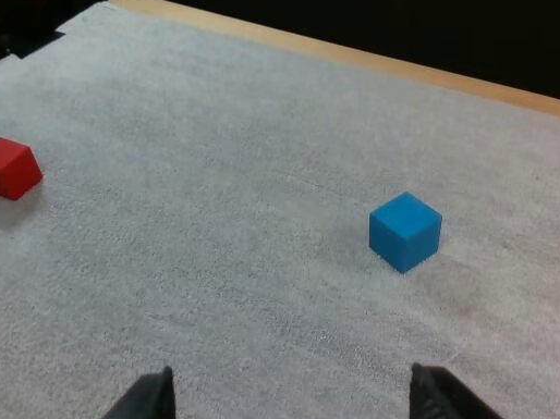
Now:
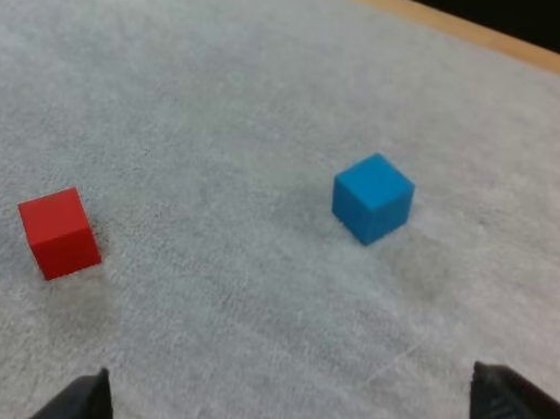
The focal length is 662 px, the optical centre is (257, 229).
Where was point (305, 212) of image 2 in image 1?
[346, 249]
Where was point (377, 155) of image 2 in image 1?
[406, 193]
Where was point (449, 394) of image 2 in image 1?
[492, 393]
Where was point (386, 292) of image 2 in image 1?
[425, 311]
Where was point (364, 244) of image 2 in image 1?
[401, 272]
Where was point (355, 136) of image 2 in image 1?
[383, 182]
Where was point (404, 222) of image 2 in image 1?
[435, 251]
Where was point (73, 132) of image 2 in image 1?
[135, 198]
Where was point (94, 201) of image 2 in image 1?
[159, 254]
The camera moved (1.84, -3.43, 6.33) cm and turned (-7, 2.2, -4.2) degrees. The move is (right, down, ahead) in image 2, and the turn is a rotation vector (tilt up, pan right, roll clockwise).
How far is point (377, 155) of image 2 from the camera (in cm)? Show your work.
Same point in image 1: (406, 193)
Lens distortion: small
With the camera's turn undone = (406, 193) rotated by (7, -2.2, 4.2) degrees = (386, 122)
Shift in y = 122 − 155 = -33 px
Pixels from centre = 122 − 229 = -107 px
Depth = (focal length × move down − pixels from centre × move ahead) ÷ shift = (662 × (-3.43) − (-107) × 6.33) ÷ (-33) = (-2270.66 − (-677.31)) ÷ (-33) = -1593.35 ÷ (-33) = 48.3 cm
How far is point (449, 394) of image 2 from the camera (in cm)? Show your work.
Same point in image 1: (492, 393)
Lens distortion: small
With the camera's turn undone = (492, 393) rotated by (7, -2.2, 4.2) degrees = (449, 323)
Shift in y = 323 − 394 = -71 px
Pixels from centre = 323 − 229 = 94 px
Depth = (focal length × move down − pixels from centre × move ahead) ÷ shift = (662 × (-3.43) − 94 × 6.33) ÷ (-71) = (-2270.66 − 595.02) ÷ (-71) = -2865.68 ÷ (-71) = 40.4 cm
